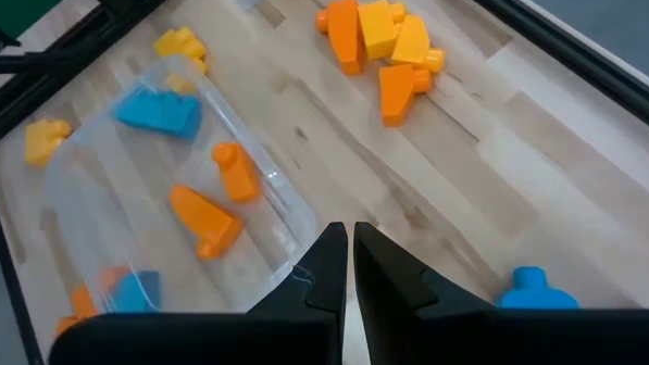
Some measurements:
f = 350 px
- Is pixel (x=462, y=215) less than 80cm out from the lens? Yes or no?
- Yes
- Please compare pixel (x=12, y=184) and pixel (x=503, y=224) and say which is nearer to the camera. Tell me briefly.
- Looks like pixel (x=503, y=224).
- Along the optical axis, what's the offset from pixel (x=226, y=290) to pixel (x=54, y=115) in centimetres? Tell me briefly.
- Close to 16.0cm.
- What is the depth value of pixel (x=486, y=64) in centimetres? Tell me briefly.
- I'd estimate 41.5cm.
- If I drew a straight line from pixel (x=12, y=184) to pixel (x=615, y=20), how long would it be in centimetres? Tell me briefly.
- Close to 174.7cm.
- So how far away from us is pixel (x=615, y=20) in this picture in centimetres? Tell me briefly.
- 121.7cm.
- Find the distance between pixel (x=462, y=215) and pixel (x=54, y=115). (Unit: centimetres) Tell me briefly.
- About 64.7cm apart.
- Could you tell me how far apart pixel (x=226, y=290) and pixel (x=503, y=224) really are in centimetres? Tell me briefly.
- My estimate is 31.8cm.
